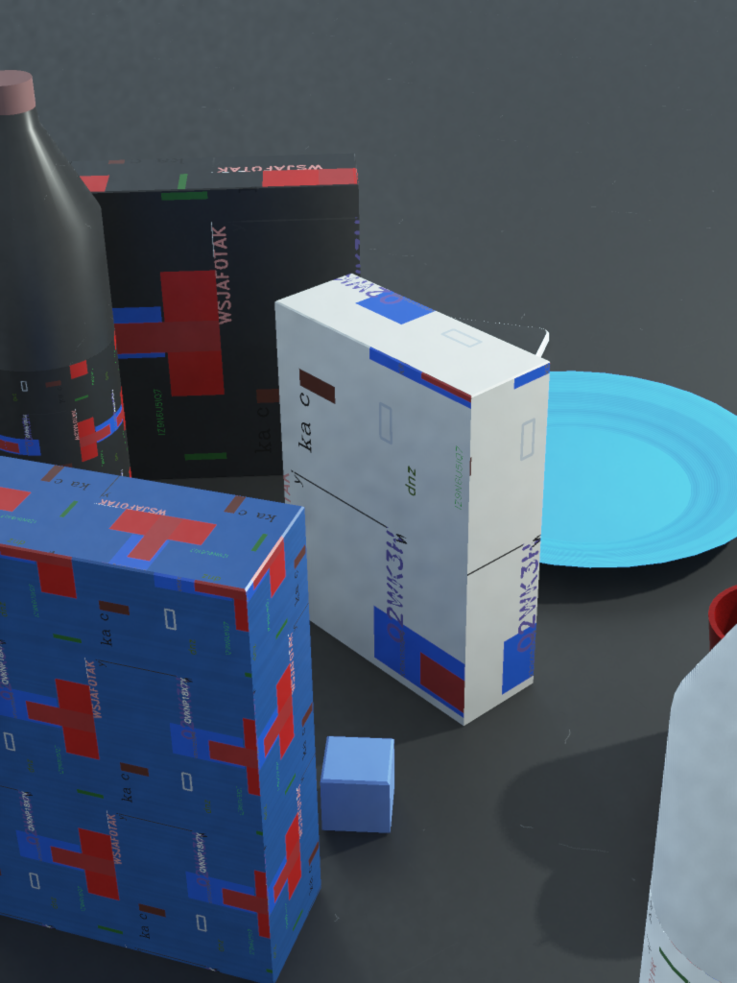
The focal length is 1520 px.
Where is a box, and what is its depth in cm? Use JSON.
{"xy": [416, 488], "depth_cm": 79.1}
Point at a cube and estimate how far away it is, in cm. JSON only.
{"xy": [357, 784], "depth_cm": 75.2}
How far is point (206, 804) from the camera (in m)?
0.640
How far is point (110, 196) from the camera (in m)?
0.958
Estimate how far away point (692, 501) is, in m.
1.024
